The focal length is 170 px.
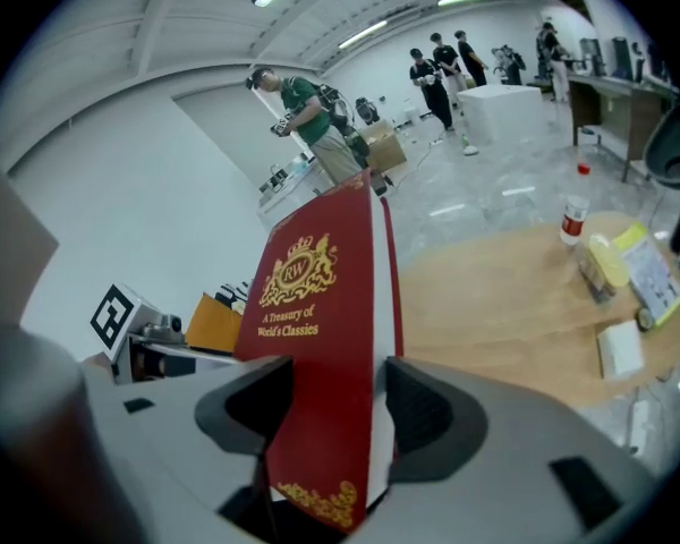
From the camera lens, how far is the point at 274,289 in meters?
0.151

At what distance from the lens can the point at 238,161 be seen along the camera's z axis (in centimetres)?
159.2

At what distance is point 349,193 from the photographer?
155mm

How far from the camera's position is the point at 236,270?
135.8cm

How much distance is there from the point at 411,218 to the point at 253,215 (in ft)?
4.937

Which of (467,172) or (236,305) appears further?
(467,172)

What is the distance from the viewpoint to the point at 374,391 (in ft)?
0.285

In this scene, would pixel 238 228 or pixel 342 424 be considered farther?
pixel 238 228

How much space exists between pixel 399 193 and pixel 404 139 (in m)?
2.338

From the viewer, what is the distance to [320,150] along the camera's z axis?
1.392 metres

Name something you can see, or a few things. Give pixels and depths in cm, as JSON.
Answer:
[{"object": "book", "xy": [322, 303], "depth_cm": 12.1}]

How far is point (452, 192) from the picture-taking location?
1.292 m

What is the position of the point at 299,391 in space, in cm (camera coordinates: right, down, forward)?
(-2.8, 8.4, 10.4)

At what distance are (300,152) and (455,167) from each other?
7.598ft

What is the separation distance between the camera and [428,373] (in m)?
0.072

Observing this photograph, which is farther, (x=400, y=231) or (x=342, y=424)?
(x=400, y=231)

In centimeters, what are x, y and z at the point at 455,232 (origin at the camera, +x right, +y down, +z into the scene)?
(80.4, -27.5, 105.3)

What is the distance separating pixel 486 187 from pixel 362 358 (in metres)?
1.733
